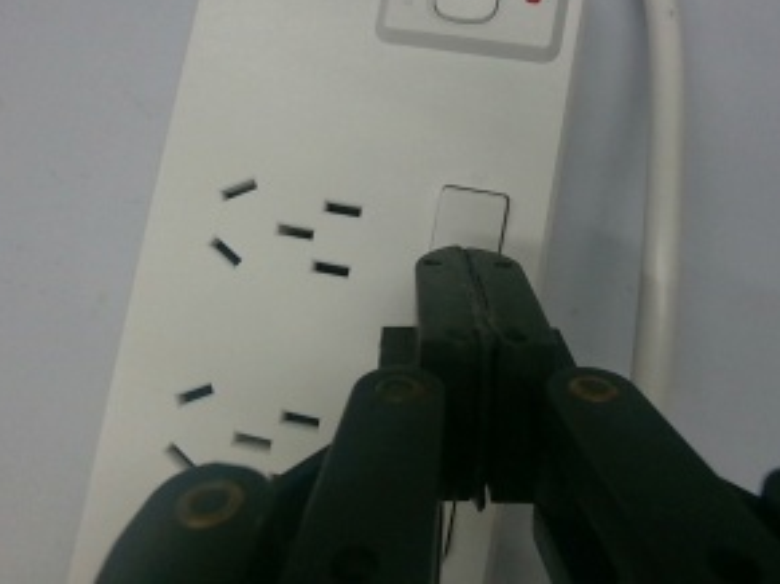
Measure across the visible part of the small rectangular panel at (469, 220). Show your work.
Real size: about 1.5 cm
Opposite edges: (435, 215), (506, 227)
Size in pixels = sqrt((506 - 435)^2 + (227 - 215)^2) = 72 px
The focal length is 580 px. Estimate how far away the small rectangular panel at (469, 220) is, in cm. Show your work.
Depth = focal length * real size / size in pixels = 580 * 1.5 / 72 = 12.1 cm
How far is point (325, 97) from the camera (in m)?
0.124
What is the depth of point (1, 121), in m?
0.161
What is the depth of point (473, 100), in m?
0.121
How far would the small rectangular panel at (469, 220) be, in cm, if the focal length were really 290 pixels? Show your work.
Depth = focal length * real size / size in pixels = 290 * 1.5 / 72 = 6.0 cm
